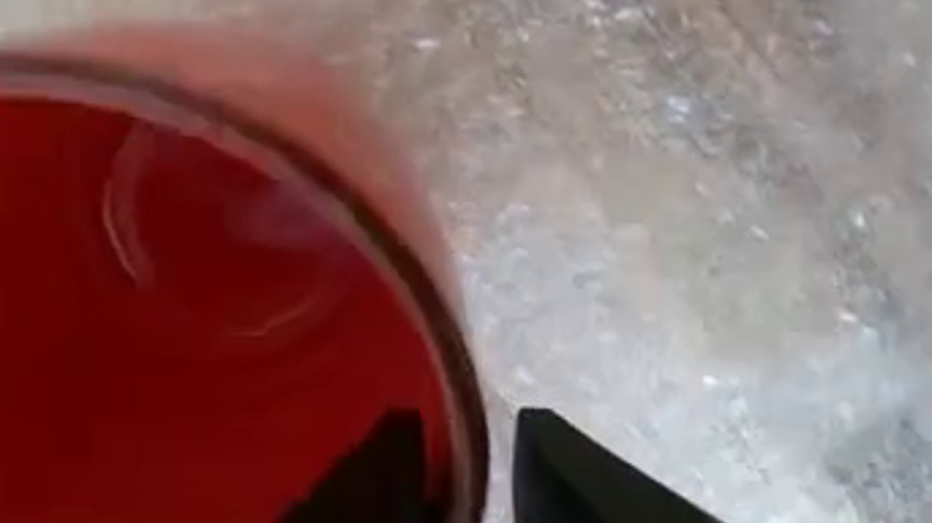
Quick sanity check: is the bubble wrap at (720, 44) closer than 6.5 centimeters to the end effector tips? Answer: No.
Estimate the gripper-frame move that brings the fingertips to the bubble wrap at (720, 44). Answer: Right: 5.4 centimeters, up: 4.2 centimeters, forward: 8.8 centimeters.
